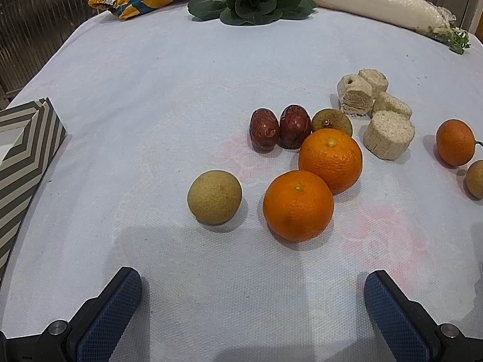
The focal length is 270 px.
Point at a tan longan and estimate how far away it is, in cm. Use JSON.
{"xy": [215, 198], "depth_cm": 11.5}
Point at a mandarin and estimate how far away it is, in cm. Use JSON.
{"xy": [298, 206], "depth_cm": 10.8}
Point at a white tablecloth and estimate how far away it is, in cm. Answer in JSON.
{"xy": [169, 99], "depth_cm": 18.9}
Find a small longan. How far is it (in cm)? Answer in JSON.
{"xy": [482, 178], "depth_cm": 12.6}
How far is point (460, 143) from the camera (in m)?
0.14
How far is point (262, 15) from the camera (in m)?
0.28
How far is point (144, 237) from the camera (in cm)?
12.5
